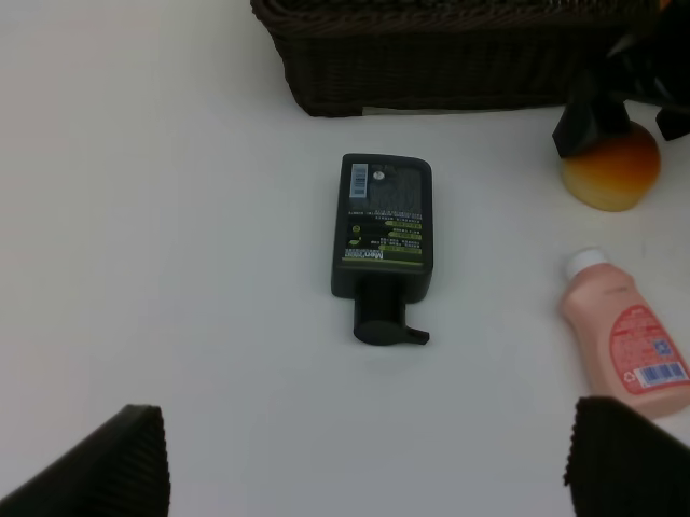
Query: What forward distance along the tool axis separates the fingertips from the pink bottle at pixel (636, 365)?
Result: Approx. 0.218 m
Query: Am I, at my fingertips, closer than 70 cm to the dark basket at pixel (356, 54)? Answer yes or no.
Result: Yes
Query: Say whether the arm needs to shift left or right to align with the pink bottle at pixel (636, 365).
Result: Right
